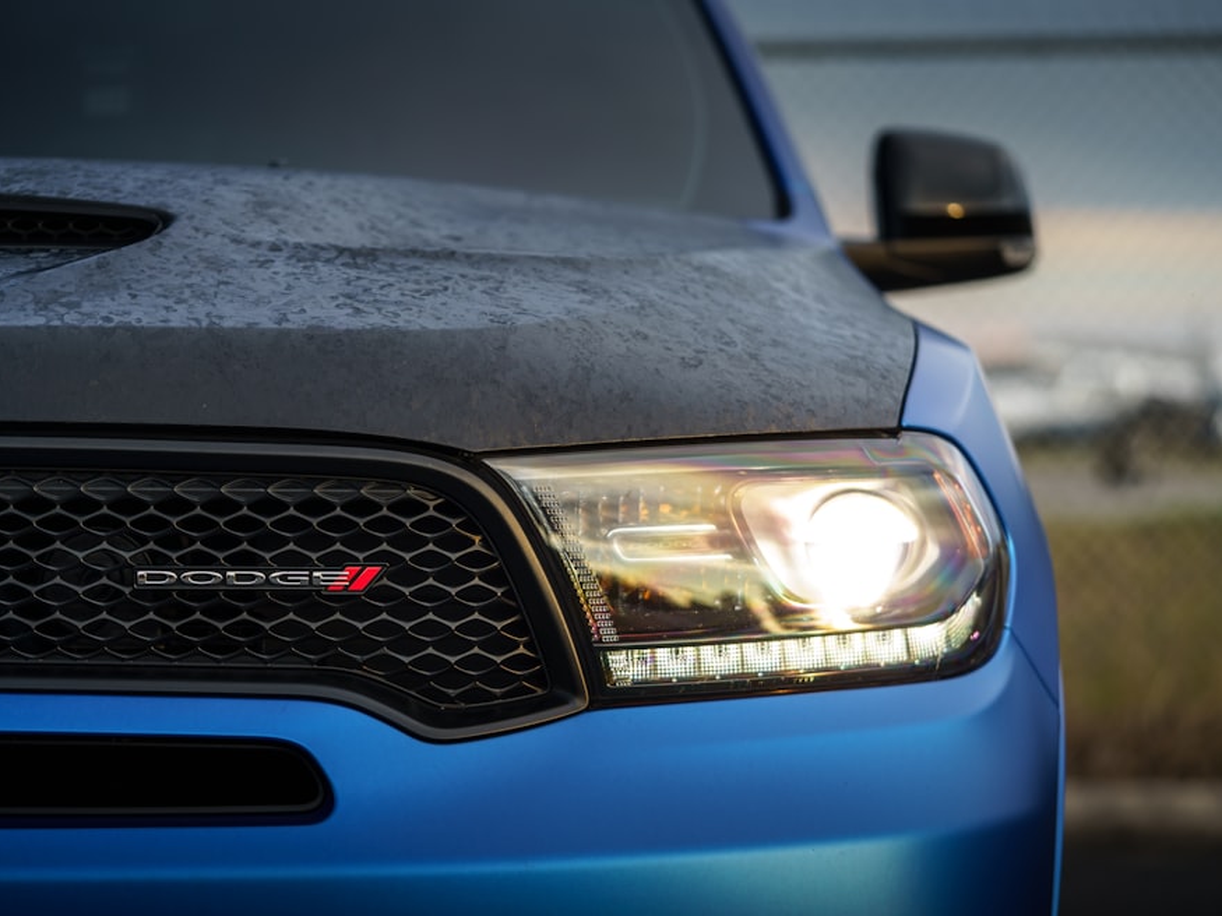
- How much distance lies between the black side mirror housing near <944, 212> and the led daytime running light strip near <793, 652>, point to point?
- 1.22 metres or so.
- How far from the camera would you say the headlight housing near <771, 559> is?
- Close to 1.79 metres.
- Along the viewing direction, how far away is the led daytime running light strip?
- Its depth is about 1.76 metres.
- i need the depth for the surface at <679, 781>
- Depth: 1.68 metres.
